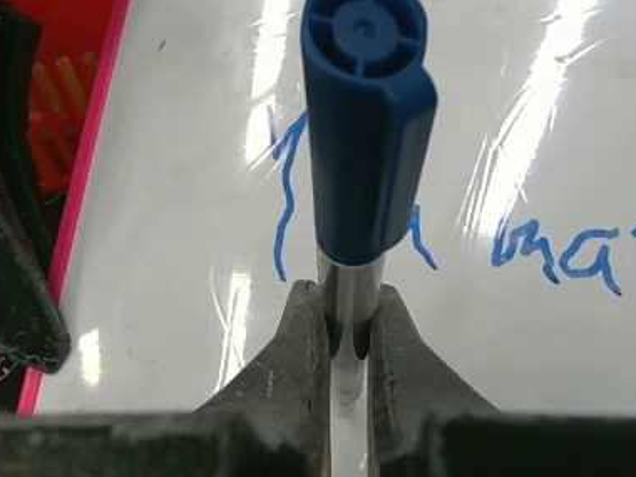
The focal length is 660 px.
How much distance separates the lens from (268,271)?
0.22 meters

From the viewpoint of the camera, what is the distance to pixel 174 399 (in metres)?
0.22

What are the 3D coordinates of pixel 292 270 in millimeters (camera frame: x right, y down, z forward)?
(-8, 10, 219)

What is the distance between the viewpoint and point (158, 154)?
0.772ft

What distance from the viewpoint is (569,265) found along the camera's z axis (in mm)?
198

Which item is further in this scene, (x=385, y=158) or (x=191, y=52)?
(x=191, y=52)

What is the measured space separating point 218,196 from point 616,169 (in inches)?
5.15

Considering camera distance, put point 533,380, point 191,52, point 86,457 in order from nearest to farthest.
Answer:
point 86,457 < point 533,380 < point 191,52

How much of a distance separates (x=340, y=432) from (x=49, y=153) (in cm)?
30.7

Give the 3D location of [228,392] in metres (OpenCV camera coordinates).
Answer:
(-0.012, 0.021, 0.092)

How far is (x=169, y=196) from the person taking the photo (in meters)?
0.23

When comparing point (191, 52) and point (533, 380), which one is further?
point (191, 52)

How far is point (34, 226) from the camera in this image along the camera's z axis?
238mm

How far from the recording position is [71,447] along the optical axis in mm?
35

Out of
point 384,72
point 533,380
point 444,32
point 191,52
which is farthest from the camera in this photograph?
point 191,52

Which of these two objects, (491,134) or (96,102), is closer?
(491,134)

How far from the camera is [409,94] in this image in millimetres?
61

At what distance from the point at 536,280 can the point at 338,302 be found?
107mm

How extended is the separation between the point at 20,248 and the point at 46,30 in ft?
0.65

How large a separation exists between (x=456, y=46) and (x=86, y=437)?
0.668ft

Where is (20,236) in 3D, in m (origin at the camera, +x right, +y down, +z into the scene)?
(-0.098, -0.001, 0.221)

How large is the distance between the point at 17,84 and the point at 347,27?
0.681 feet

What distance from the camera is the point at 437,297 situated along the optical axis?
20.6cm
